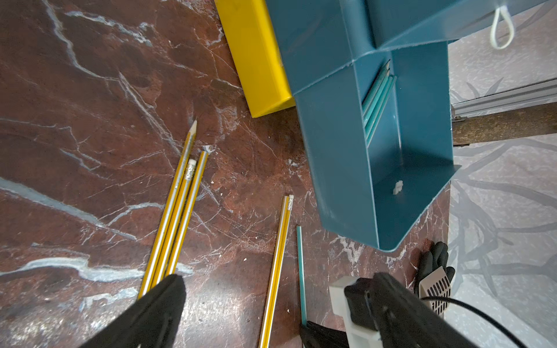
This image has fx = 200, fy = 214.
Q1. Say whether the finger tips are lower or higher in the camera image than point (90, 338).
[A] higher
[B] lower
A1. A

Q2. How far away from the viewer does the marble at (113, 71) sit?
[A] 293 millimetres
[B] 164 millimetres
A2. B

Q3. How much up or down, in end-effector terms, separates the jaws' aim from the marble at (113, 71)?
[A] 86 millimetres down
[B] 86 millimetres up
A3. B

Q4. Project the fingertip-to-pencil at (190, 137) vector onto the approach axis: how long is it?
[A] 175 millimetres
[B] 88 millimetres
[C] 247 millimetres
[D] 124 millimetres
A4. D

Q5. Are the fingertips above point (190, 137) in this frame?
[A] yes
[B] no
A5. B

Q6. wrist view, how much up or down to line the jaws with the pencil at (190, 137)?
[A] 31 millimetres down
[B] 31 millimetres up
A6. B

